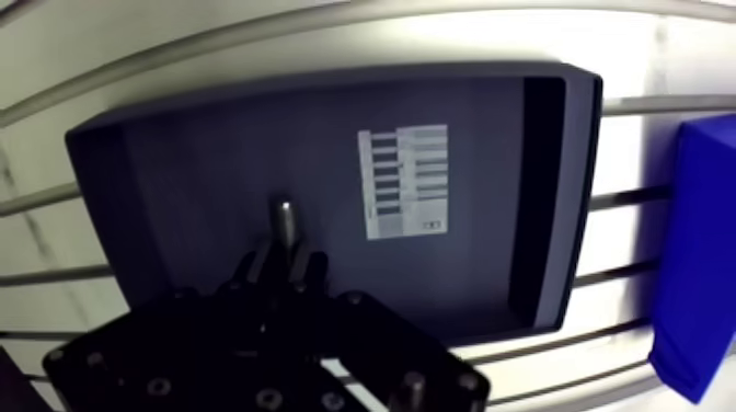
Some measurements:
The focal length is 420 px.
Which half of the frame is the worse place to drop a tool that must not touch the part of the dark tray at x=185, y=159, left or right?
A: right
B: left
B
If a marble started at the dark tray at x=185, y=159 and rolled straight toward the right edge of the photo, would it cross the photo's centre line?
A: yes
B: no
A
